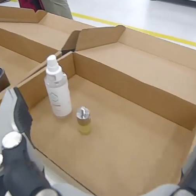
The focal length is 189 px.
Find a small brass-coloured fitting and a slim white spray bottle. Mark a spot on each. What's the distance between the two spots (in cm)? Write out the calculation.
Small brass-coloured fitting: pixel (83, 121), depth ≈ 33.8 cm
Slim white spray bottle: pixel (58, 94), depth ≈ 34.2 cm
Difference in the image plane ≈ 6.6 cm
Depth difference = 34.2 - 33.8 = 0.4 cm
Total distance = sqrt(difference in the image plane^2 + depth difference^2) = sqrt(6.6^2 + 0.4^2) = 6.6 cm
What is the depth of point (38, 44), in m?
0.480
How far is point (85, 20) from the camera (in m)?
2.237
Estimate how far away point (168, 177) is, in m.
0.305
